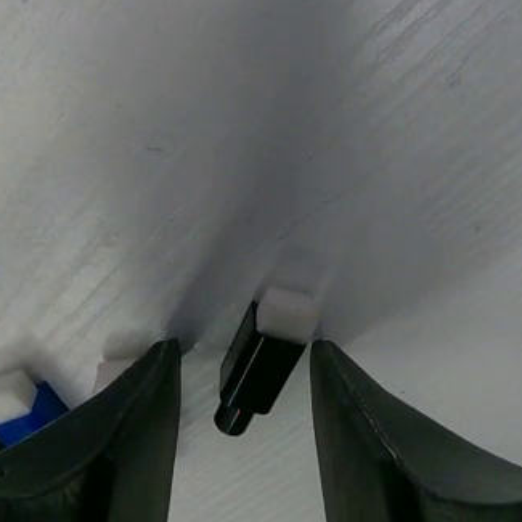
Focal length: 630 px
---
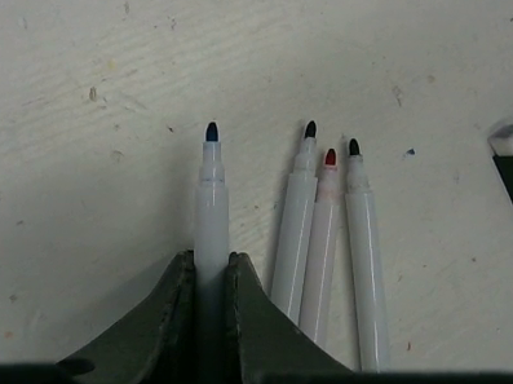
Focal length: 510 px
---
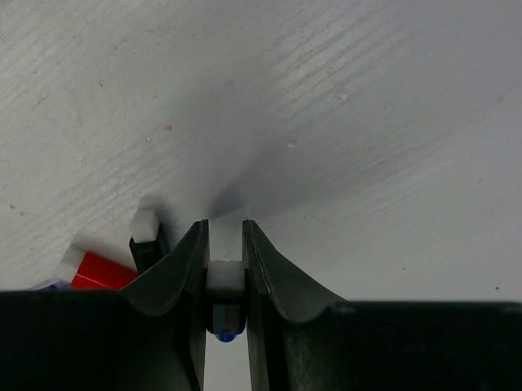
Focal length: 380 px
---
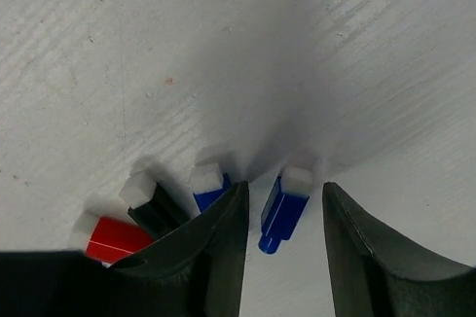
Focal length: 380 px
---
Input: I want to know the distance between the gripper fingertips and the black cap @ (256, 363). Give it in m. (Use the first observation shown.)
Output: 0.011 m
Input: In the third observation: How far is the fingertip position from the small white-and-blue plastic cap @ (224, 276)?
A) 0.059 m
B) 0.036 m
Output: B) 0.036 m
